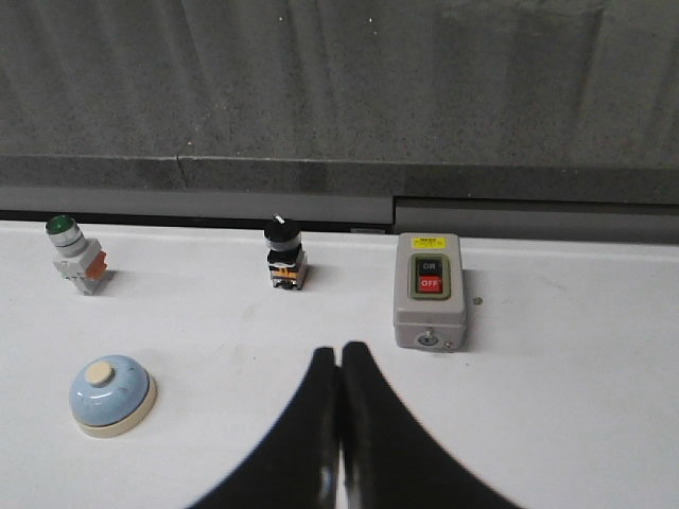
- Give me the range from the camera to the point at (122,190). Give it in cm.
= 60.3
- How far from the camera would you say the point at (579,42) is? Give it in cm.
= 70.8
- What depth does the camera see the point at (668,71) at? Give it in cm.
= 62.3
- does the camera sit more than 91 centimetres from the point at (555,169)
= No
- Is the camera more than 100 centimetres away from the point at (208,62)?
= No
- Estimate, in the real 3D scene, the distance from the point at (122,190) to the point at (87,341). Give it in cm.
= 19.3
